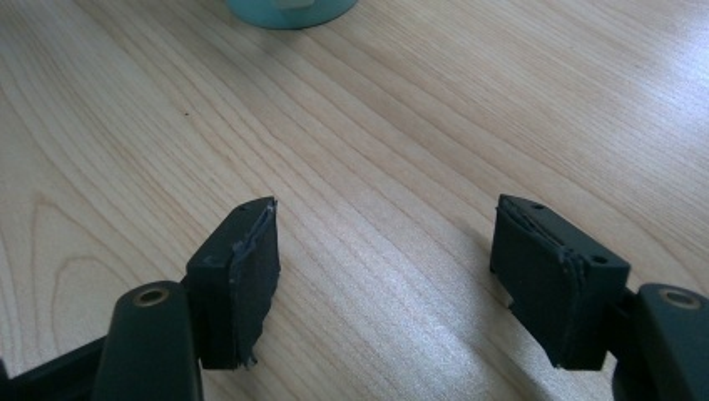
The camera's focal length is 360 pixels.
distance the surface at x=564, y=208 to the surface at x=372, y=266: 6.5 centimeters
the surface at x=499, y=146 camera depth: 12.9 centimeters
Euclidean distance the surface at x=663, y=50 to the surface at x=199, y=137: 19.2 centimeters
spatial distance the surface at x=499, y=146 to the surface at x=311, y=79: 7.8 centimeters
